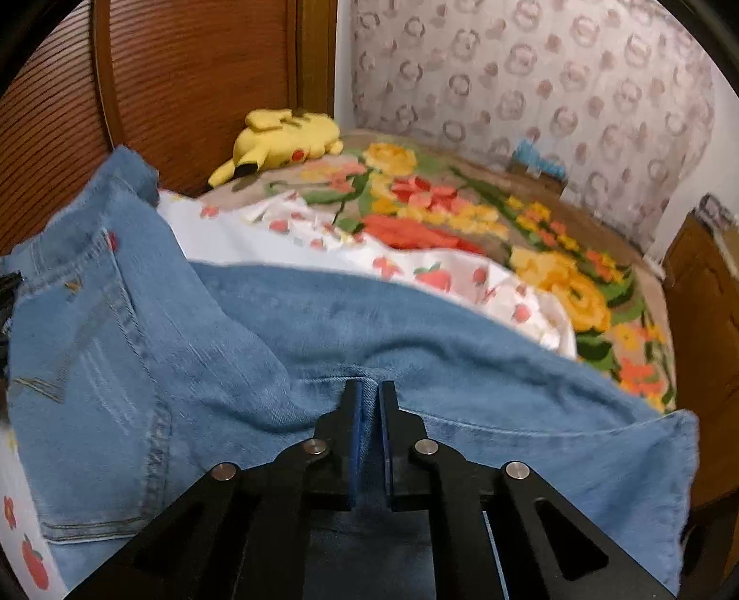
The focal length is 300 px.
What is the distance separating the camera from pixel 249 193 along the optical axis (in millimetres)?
729

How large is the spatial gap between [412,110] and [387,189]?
1168 mm

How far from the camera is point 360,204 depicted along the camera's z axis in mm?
756

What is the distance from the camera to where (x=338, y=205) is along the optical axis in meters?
0.746

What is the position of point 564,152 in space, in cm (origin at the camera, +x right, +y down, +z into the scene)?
(109.6, -85.4, 125.2)

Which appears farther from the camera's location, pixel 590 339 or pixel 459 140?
pixel 459 140

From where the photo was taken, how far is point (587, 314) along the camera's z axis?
56.5 centimetres

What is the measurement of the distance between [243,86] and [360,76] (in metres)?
1.221

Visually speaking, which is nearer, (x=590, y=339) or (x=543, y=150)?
(x=590, y=339)

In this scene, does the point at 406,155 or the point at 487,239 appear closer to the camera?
the point at 487,239

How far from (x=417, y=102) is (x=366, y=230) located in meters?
1.390

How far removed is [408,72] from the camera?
1.401 meters

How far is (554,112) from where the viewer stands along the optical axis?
1.140 meters

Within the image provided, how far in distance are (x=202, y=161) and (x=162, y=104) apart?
0.797 ft

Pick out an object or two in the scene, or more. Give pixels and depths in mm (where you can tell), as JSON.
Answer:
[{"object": "floral blanket", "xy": [467, 213], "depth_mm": 786}, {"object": "yellow plush toy", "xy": [280, 141], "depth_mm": 763}, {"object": "pants", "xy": [323, 332]}, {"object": "wooden slatted wall", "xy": [180, 74]}]

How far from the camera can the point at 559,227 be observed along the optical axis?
0.815 meters

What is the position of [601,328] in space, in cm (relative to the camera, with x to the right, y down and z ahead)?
(55.5, 5.7, 54.3)

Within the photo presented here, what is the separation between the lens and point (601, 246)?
79.2 centimetres
